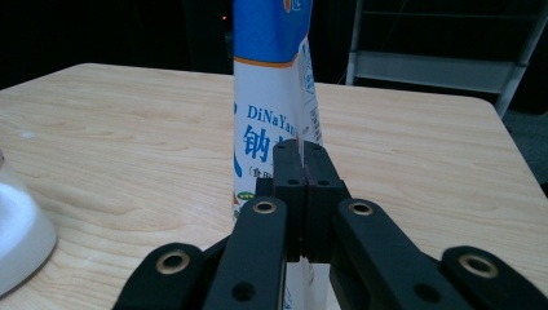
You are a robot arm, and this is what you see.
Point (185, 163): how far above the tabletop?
Around 0.0 inches.
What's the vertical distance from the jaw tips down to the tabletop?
Around 4.0 inches.
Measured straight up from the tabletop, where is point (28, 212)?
Around 1.4 inches.
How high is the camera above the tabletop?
Around 6.7 inches.
